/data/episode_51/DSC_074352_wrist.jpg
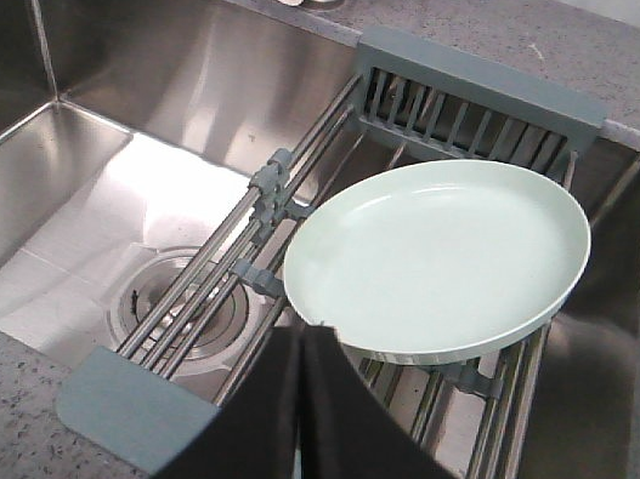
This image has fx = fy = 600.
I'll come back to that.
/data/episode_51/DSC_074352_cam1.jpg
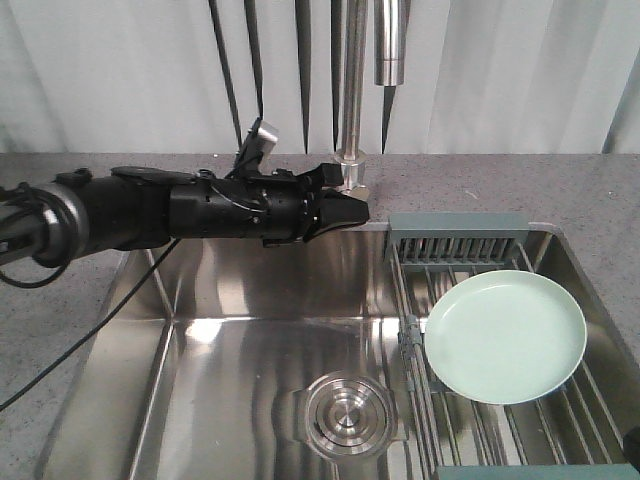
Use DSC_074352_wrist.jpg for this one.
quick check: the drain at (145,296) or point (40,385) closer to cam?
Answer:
point (40,385)
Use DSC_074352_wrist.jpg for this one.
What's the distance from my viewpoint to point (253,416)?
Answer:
around 3.3 inches
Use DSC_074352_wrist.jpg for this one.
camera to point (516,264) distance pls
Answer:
around 14.2 inches
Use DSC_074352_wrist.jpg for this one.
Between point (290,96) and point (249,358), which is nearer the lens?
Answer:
point (249,358)
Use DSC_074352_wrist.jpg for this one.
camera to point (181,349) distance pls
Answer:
around 12.5 inches
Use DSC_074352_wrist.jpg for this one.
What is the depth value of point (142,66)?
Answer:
around 23.6 inches
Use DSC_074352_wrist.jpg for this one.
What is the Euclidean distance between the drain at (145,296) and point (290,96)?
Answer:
around 8.8 inches
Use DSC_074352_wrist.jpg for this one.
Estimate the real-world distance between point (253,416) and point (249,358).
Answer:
around 11.1 inches
